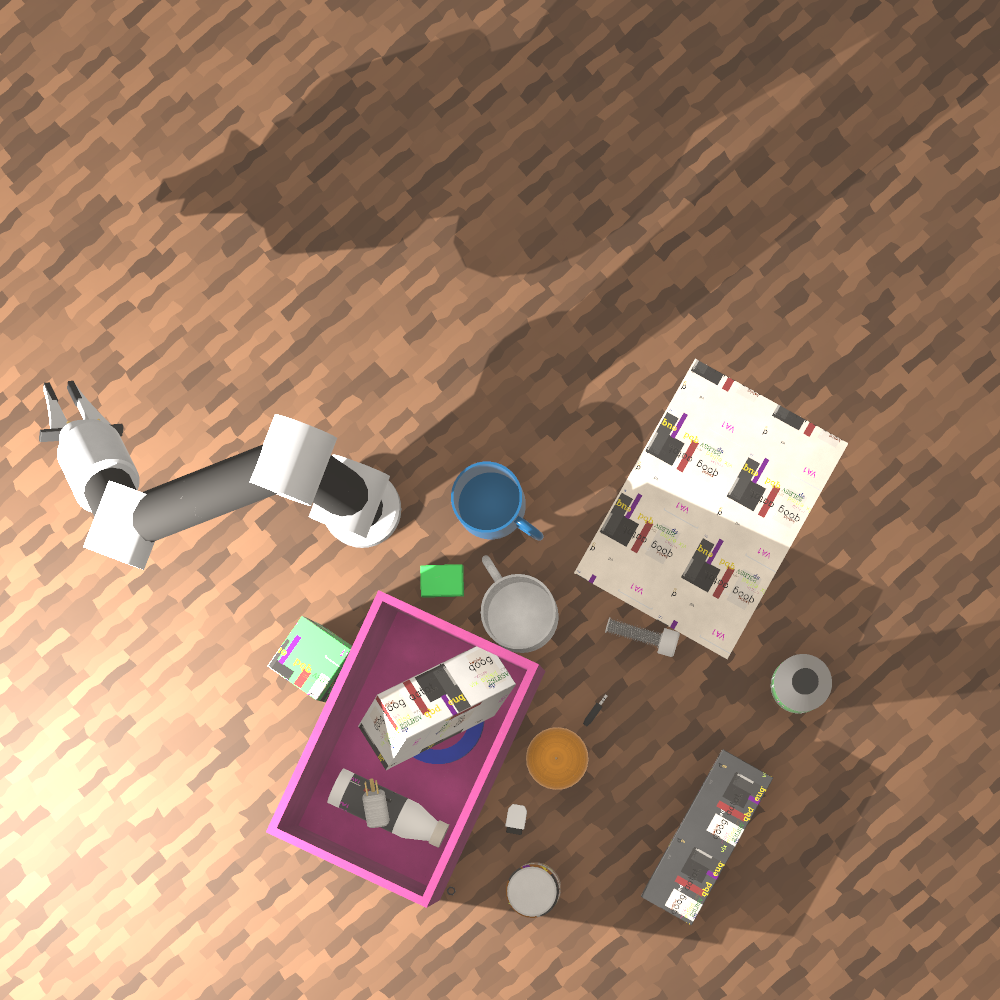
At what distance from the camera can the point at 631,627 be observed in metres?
3.68

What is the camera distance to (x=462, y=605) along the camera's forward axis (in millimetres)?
3717

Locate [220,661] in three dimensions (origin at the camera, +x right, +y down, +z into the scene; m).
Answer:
(-0.336, 0.194, 3.725)

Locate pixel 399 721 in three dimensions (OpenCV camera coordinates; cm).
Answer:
(-11.4, 25.2, 352.8)

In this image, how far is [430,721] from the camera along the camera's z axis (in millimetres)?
3539

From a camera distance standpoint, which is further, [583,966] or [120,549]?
[583,966]

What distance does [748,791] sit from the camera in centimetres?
360.8

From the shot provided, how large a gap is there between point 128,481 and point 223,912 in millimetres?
608

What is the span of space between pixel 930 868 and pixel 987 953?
119mm

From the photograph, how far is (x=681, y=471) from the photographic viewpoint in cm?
371.9

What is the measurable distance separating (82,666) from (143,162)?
61.9 centimetres

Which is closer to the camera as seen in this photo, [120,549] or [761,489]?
[120,549]

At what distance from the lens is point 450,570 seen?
12.115 ft

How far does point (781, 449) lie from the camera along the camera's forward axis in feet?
12.19

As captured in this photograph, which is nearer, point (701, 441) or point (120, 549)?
point (120, 549)

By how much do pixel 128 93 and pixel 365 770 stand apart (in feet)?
2.88

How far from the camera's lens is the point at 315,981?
368.6 cm
